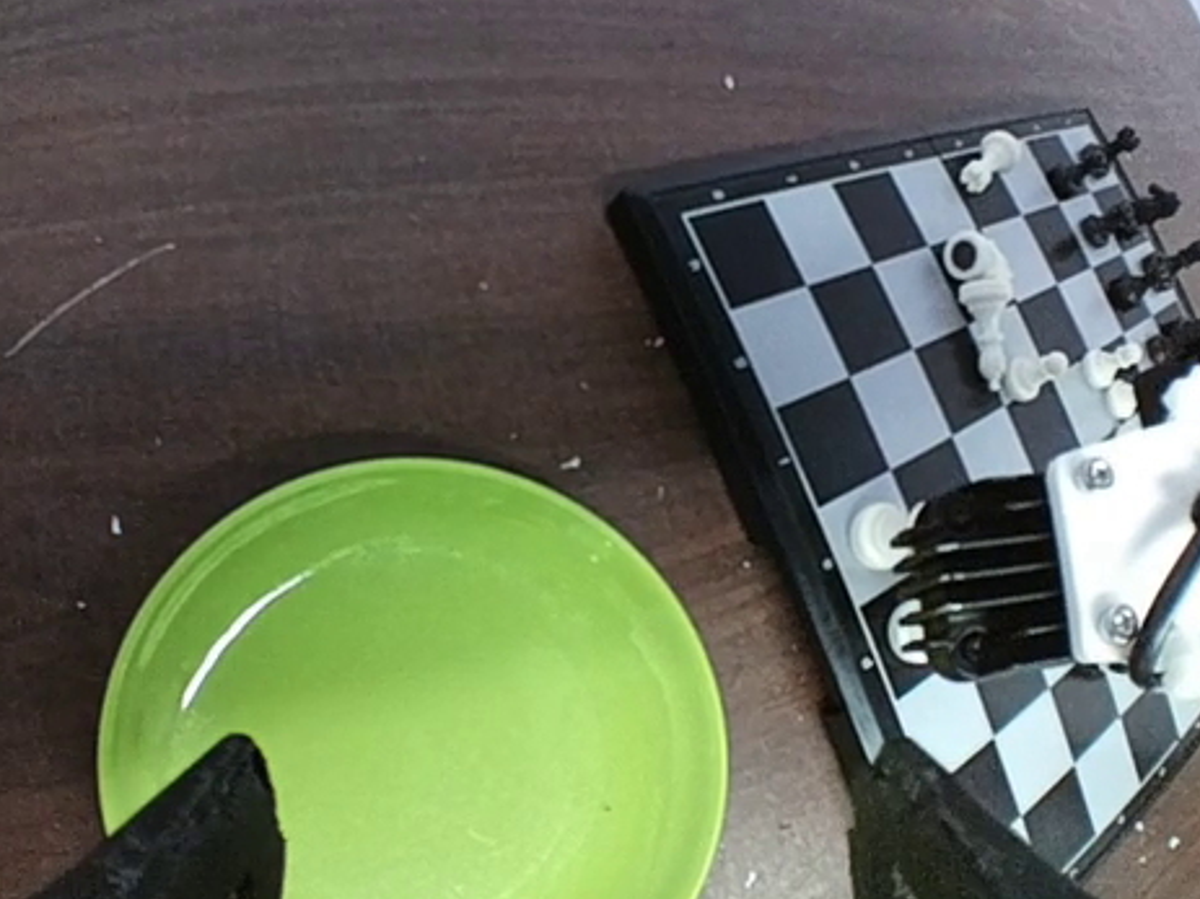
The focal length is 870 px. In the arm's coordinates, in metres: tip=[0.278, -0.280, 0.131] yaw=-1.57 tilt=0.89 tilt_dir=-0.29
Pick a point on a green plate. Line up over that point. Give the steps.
Green plate: at (470, 682)
Where the gripper would land: (408, 741)
Error right in the picture ≈ 0.015 m
Error up in the picture ≈ 0.016 m
Picture right, in the arm's axes = (cos(yaw), sin(yaw)) = (cos(-1.57), sin(-1.57)) = (0.001, -1.000)
Picture up, in the arm's axes = (-sin(yaw), cos(yaw)) = (1.000, 0.001)
Move = error right * picture right + error up * picture up = 0.015 * (0.001, -1.000) + 0.016 * (1.000, 0.001) = (0.016, -0.015) m
Goal = tip + move = (0.278, -0.280) + (0.016, -0.015) = (0.294, -0.295) m
Distance to move = sqrt(0.016^2 + (-0.015)^2) = 0.022 m
Lined up already (within 0.02 m)? 0.022 >= 0.02, so no
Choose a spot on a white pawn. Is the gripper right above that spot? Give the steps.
White pawn: at (999, 151)
Where the gripper would land: (408, 741)
Error right in the picture ≈ 0.209 m
Error up in the picture ≈ 0.206 m
Picture right, in the arm's axes = (cos(yaw), sin(yaw)) = (cos(-1.57), sin(-1.57)) = (0.001, -1.000)
Picture up, in the arm's axes = (-sin(yaw), cos(yaw)) = (1.000, 0.001)
Move = error right * picture right + error up * picture up = 0.209 * (0.001, -1.000) + 0.206 * (1.000, 0.001) = (0.206, -0.209) m
Goal = tip + move = (0.278, -0.280) + (0.206, -0.209) = (0.484, -0.489) m
Distance to move = sqrt(0.206^2 + (-0.209)^2) = 0.293 m
Lined up (within 0.02 m)? 0.293 >= 0.02, so no
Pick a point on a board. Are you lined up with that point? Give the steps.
Board: at (786, 268)
Where the gripper would land: (408, 741)
Error right in the picture ≈ 0.106 m
Error up in the picture ≈ 0.140 m
Picture right, in the arm's axes = (cos(yaw), sin(yaw)) = (cos(-1.57), sin(-1.57)) = (0.001, -1.000)
Picture up, in the arm's axes = (-sin(yaw), cos(yaw)) = (1.000, 0.001)
Move = error right * picture right + error up * picture up = 0.106 * (0.001, -1.000) + 0.140 * (1.000, 0.001) = (0.140, -0.106) m
Goal = tip + move = (0.278, -0.280) + (0.140, -0.106) = (0.418, -0.386) m
Distance to move = sqrt(0.140^2 + (-0.106)^2) = 0.176 m
Lined up (within 0.02 m)? 0.176 >= 0.02, so no
